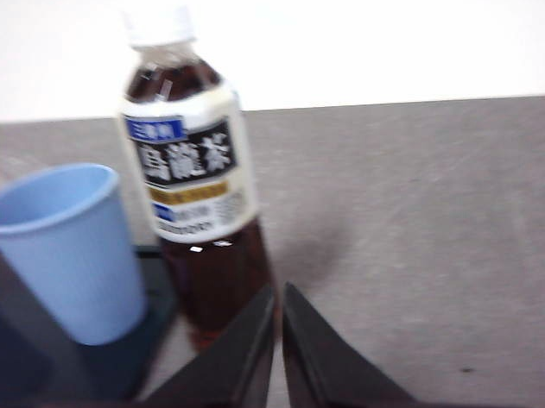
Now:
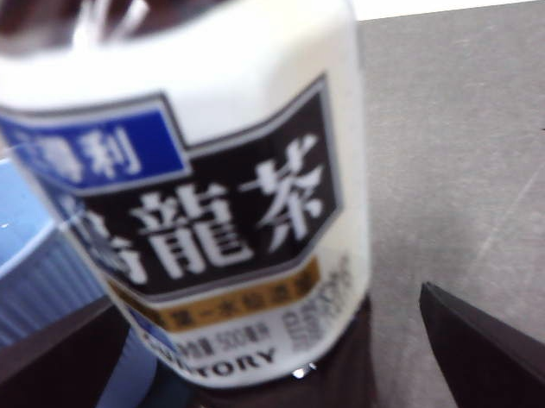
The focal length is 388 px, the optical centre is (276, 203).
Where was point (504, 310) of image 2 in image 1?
[361, 272]
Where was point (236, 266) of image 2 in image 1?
[199, 175]
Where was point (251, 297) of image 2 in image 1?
[203, 191]
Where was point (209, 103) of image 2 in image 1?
[193, 118]
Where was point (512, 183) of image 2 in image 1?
[384, 208]
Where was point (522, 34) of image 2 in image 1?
[417, 120]
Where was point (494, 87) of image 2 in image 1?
[388, 153]
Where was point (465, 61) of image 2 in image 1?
[374, 136]
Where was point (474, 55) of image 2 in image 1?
[381, 133]
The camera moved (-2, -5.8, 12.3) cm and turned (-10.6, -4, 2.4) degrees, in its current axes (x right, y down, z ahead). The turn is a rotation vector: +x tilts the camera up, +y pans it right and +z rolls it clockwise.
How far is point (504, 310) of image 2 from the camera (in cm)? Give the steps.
In image 1: (361, 272)
Lens distortion: small
Corrected for the turn = (361, 272) rotated by (10.6, 4, -2.4) degrees = (390, 196)
Disparity in x = 390 - 504 = -114 px
Pixels from centre = 390 - 276 = 114 px
Depth = (focal length × move right - pixels from centre × move ahead) / disparity = (388 × (-2) - 114 × 12.3) / (-114) = (-776 - 1402.2) / (-114) = -2178.2 / (-114) = 19.1 cm
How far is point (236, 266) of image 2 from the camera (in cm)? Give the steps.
In image 1: (199, 175)
Lens distortion: small
Corrected for the turn = (199, 175) rotated by (10.6, 4, -2.4) degrees = (222, 105)
Disparity in y = 105 - 266 = -161 px
Pixels from centre = 105 - 203 = -98 px
Depth = (focal length × move down - pixels from centre × move ahead) / disparity = (388 × (-5.8) - (-98) × 12.3) / (-161) = (-2250.4 - (-1205.4)) / (-161) = -1045 / (-161) = 6.5 cm
